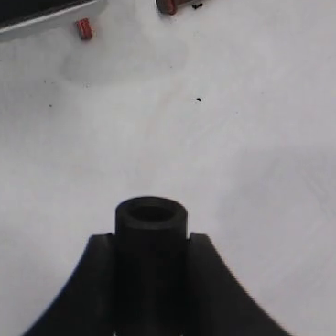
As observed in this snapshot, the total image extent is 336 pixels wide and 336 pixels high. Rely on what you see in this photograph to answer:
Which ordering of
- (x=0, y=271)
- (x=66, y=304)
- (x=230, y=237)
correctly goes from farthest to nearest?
(x=230, y=237) > (x=0, y=271) > (x=66, y=304)

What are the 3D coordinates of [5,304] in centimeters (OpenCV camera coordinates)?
(-11.7, 9.7, 32.8)

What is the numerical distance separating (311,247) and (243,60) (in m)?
0.163

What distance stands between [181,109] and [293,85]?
0.327 ft

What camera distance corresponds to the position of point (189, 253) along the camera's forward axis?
0.346 ft

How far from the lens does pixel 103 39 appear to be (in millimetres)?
337

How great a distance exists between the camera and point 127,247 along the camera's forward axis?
10.4cm

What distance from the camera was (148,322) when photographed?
10.8cm

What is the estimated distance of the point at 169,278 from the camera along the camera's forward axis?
10.5cm

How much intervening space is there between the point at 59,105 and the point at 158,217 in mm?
236

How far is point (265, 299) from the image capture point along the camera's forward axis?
37.7 centimetres

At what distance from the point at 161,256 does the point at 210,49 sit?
0.283m

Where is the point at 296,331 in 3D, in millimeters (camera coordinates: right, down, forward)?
(103, 131, 385)

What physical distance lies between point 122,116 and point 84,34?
69 mm

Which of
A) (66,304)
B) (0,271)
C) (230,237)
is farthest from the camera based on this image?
(230,237)

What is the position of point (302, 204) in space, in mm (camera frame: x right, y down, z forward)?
(111, 30, 383)

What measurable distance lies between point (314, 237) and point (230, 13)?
0.647ft

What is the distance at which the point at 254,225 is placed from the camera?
373 millimetres

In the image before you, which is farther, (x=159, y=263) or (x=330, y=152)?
(x=330, y=152)

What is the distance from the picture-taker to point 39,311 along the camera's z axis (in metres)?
0.335

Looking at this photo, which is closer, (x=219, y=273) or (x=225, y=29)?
(x=219, y=273)

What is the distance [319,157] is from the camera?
0.385 metres
